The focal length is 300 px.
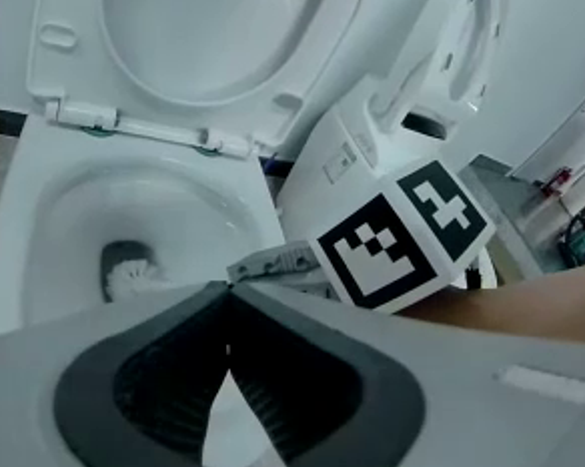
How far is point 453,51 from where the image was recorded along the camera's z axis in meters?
0.577

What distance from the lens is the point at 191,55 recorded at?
11.39 inches

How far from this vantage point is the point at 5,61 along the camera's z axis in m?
0.384

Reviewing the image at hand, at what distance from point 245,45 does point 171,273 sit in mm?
374

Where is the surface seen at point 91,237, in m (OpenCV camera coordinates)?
(-0.291, 0.021, 0.391)

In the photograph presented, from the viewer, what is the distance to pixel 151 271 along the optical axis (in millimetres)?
487

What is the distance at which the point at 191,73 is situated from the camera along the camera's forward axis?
1.012ft

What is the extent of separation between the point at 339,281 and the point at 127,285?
411 millimetres

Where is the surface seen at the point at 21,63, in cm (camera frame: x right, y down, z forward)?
(-57.6, -33.2, 40.7)

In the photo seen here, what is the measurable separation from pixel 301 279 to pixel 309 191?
0.638 m

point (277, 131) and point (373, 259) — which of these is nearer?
point (373, 259)

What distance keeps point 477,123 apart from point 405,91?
3.411 ft

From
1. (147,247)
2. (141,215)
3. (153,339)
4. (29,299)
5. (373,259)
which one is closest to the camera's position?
(153,339)

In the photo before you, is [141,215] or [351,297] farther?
[141,215]

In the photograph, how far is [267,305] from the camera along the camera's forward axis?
9.9 centimetres

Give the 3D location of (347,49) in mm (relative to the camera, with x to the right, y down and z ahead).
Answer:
(165, -468, 703)

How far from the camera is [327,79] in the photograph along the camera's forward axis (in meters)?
0.770

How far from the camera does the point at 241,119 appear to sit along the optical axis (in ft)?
1.264

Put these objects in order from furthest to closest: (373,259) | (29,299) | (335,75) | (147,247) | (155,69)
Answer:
(335,75)
(147,247)
(155,69)
(29,299)
(373,259)

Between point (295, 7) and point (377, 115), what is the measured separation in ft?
1.458

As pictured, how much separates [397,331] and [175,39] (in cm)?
33.3

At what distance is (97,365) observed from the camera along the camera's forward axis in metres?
0.060

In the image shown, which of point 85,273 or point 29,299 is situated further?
point 85,273
